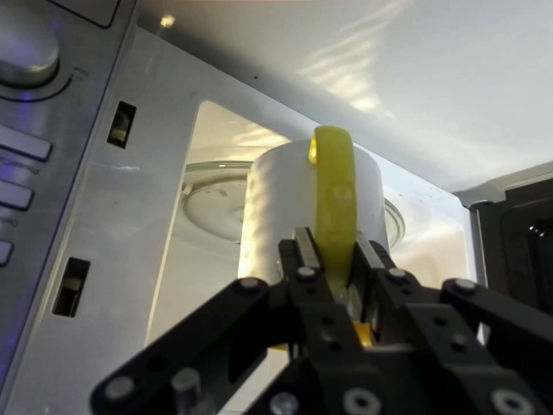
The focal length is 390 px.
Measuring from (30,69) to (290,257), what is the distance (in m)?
0.13

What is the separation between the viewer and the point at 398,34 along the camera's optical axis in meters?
0.24

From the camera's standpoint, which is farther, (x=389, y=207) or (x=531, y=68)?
(x=389, y=207)

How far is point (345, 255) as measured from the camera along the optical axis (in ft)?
0.52

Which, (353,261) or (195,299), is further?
(195,299)

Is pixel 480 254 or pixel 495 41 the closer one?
pixel 495 41

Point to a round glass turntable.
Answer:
(215, 207)

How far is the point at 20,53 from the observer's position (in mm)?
152

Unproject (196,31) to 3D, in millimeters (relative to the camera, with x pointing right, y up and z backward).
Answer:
(-52, 114, -253)

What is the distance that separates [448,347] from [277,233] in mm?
98

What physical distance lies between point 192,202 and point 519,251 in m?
0.29

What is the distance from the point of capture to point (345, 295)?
16.5 centimetres

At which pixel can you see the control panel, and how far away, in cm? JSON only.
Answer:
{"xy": [3, 150], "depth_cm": 14.7}

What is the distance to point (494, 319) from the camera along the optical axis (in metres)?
0.11

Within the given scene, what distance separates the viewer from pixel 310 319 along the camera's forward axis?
0.320 ft

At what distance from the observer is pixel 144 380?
0.08 m

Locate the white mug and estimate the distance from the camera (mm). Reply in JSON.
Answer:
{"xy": [279, 202], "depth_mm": 184}

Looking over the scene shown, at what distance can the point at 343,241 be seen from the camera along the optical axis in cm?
15.8

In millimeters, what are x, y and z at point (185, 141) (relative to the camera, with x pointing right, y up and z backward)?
(-54, 39, -231)
